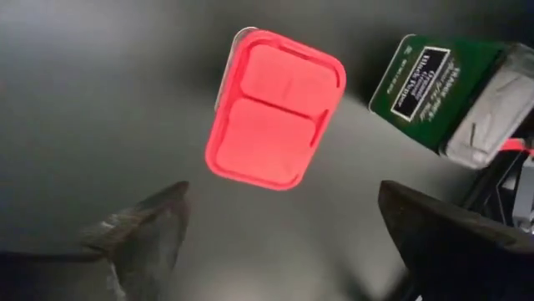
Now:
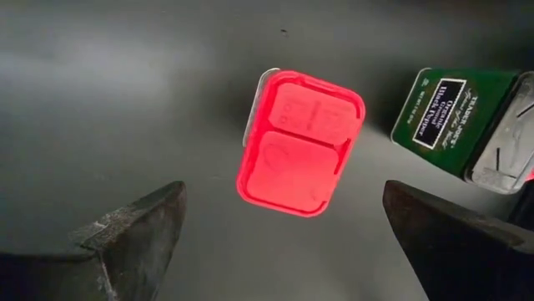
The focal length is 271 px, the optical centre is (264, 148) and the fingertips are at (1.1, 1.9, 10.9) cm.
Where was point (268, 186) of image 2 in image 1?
[239, 157]
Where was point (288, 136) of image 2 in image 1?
[261, 105]
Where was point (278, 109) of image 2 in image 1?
[251, 74]
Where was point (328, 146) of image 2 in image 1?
[304, 117]
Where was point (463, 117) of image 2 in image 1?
[443, 89]
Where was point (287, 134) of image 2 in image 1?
[261, 103]
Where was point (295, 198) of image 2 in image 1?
[268, 170]
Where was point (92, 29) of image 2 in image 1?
out of view
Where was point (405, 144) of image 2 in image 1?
[383, 114]
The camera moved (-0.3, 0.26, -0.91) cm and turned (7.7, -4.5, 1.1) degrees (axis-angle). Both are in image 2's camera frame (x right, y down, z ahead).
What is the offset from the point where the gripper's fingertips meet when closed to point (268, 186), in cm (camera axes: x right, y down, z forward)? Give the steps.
In image 1: (239, 157)
Lens distortion: small
Corrected for the turn = (239, 157) rotated by (-7.7, 4.5, -1.1) degrees = (261, 194)
Disparity in y = 194 − 186 = 8 px, too small to triangulate
Estimated depth ≈ 12.4 cm
Right of the camera = (x − centre x) × depth / focal length = (268 − 264) × 12.4 / 271 = 0.2 cm
Down from the camera = (y − centre y) × depth / focal length = (186 − 148) × 12.4 / 271 = 1.7 cm
Offset = (right, down, depth) − fingertips = (0.2, 1.7, 12.4) − (1.1, 1.9, 10.9) = (-0.9, -0.2, 1.5) cm
Between the fingers? maybe
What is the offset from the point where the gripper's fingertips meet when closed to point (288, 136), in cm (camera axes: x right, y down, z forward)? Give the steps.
In image 1: (261, 105)
Lens distortion: small
Corrected for the turn = (261, 105) rotated by (-7.7, 4.5, -1.1) degrees = (282, 142)
Disparity in x = 282 − 288 = -6 px, too small to triangulate
Estimated depth ≈ 11.6 cm
Right of the camera = (x − centre x) × depth / focal length = (288 − 264) × 11.6 / 271 = 1.0 cm
Down from the camera = (y − centre y) × depth / focal length = (136 − 148) × 11.6 / 271 = -0.5 cm
Offset = (right, down, depth) − fingertips = (1.0, -0.5, 11.6) − (1.1, 1.9, 10.9) = (-0.1, -2.4, 0.7) cm
Between the fingers? no
